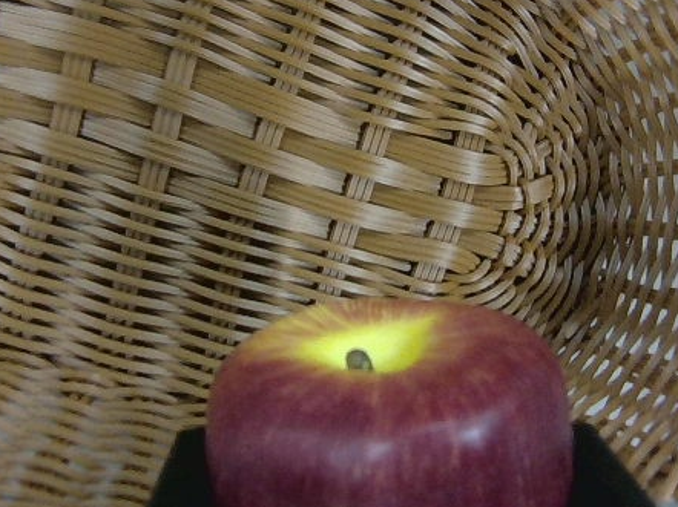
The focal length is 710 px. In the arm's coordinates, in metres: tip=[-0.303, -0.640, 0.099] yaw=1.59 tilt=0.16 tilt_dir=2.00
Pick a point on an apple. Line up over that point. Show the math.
Apple: pixel (390, 432)
Spot straight below the gripper: (326, 353)
Error right in the picture ~ -0.010 m, ignoring height (the point only appears right of the landing spot because of the viewpoint)
Error up in the picture ~ 0.023 m, ignoring height (the point only appears below the landing spot because of the viewpoint)
Picture right, in the arm's axes = (cos(yaw), sin(yaw)) = (cos(1.59), sin(1.59)) = (-0.019, 1.000)
Picture up, in the arm's axes = (-sin(yaw), cos(yaw)) = (-1.000, -0.019)
Move = error right * picture right + error up * picture up = -0.010 * (-0.019, 1.000) + 0.023 * (-1.000, -0.019) = (-0.023, -0.010) m
Target = tip + move = (-0.303, -0.640) + (-0.023, -0.010) = (-0.326, -0.650) m
Distance to move = sqrt((-0.023)**2 + (-0.010)**2) = 0.025 m
Lined up before the move (within 0.02 m)? 0.025 >= 0.02, so no
